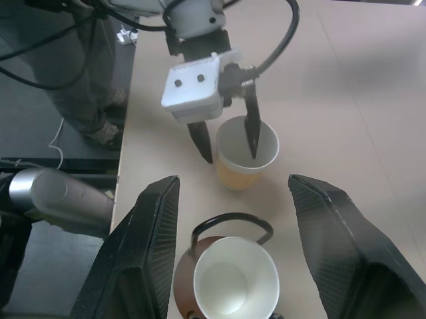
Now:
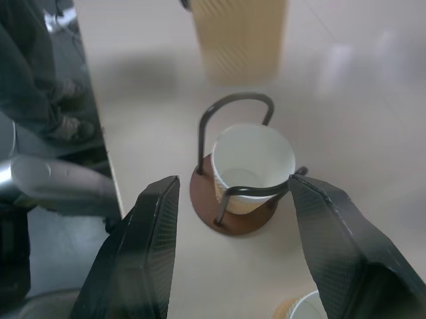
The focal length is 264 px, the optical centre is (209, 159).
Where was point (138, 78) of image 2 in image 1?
[169, 132]
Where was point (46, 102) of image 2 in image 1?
[95, 106]
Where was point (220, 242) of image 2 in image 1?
out of view
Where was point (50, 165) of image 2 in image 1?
[68, 185]
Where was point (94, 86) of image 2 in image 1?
[127, 128]
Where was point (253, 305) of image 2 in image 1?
out of view
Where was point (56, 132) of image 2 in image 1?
[95, 134]
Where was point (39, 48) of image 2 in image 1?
[103, 59]
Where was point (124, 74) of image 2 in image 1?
[158, 124]
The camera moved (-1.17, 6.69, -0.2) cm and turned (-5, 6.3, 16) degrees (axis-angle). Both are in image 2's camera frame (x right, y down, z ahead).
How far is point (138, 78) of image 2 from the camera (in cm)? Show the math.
Match in image 1: (169, 132)
Lens distortion: small
Corrected for the turn = (169, 132) rotated by (5, -6.3, -16) degrees = (129, 124)
Parallax in y = 124 - 78 = 46 px
Pixels from centre = 124 - 159 = -35 px
Depth = (focal length · move down - pixels from centre · move ahead) / parallax = (264 · 6.69 - (-35) · (-0.2)) / 46 = (1766.16 - 7) / 46 = 1759.16 / 46 = 38.2 cm
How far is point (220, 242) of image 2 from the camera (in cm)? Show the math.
Match in image 1: out of view, so can't triangulate
Depth ≈ 28.2 cm
